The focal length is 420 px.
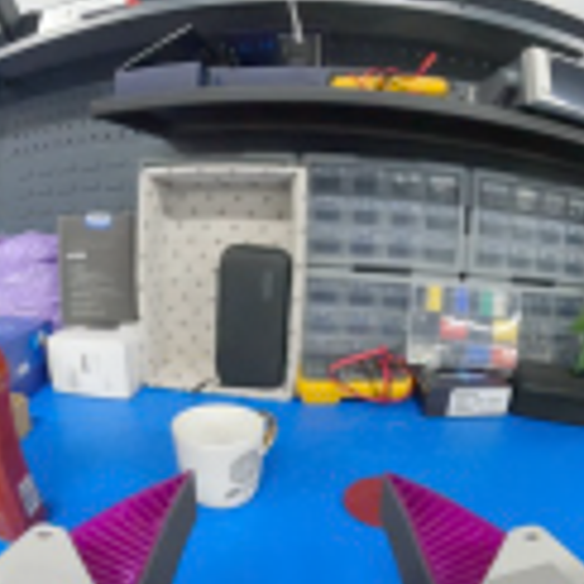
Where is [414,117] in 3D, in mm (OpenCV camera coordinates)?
(184, -265, 575)

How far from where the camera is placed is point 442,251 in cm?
67.2

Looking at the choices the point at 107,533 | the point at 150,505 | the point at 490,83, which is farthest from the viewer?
the point at 490,83

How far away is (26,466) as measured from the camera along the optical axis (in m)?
0.287

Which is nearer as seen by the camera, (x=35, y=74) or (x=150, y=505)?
(x=150, y=505)

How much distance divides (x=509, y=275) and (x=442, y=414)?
0.278 metres

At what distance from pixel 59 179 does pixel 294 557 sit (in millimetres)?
948

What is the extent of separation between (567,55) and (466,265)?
48.9 cm

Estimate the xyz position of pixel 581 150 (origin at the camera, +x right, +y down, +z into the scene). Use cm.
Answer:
(49.1, -24.7, 55.1)

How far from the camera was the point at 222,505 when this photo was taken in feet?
1.172

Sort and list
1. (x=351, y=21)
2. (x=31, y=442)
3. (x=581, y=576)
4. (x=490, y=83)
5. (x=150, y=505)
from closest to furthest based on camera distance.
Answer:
(x=581, y=576)
(x=150, y=505)
(x=31, y=442)
(x=490, y=83)
(x=351, y=21)

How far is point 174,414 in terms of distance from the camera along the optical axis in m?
0.570

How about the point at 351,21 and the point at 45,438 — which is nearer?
the point at 45,438

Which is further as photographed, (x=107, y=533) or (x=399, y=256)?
(x=399, y=256)

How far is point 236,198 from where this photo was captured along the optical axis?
665 mm

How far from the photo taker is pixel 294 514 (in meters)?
0.365

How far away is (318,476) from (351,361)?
0.830ft

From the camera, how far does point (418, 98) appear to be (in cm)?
50.1

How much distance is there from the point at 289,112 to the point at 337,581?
2.033ft

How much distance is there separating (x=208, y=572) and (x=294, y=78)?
65.4cm

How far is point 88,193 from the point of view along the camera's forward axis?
87.6 cm

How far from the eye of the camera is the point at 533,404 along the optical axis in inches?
21.57

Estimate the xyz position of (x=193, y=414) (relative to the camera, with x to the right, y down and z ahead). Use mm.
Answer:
(-100, 124, 406)
